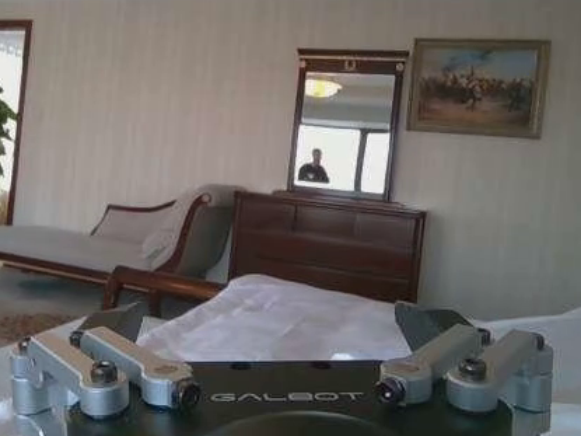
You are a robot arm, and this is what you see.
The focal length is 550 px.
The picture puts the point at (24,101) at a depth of 4.28 m.
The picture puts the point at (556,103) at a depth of 3.45 m.
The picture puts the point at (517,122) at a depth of 3.51 m.
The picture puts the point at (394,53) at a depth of 3.61 m.
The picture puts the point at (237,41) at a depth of 3.88 m.
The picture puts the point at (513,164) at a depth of 3.52 m.
